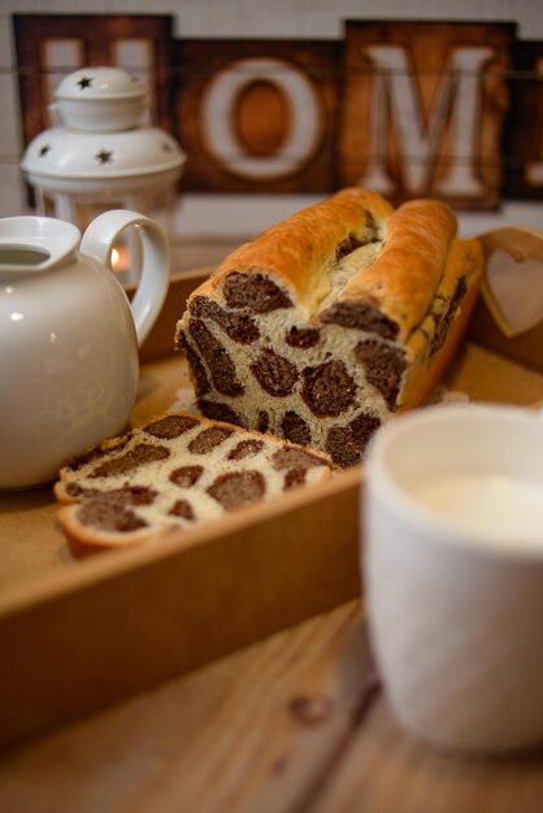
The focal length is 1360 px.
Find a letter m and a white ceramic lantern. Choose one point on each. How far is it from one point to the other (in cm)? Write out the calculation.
Letter m: pixel (425, 124), depth: about 138.6 cm
White ceramic lantern: pixel (104, 156), depth: about 112.3 cm
Gap across the image: about 30.7 cm
Depth gap = 138.6 - 112.3 = 26.3 cm
Distance = sqrt(gap across the image^2 + depth gap^2) = sqrt(30.7^2 + 26.3^2) = 40.4 cm
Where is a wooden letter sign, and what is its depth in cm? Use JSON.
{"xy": [425, 109], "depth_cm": 137.9}
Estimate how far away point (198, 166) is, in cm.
141.2
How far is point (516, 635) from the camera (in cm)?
66.3
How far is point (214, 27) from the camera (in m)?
1.355
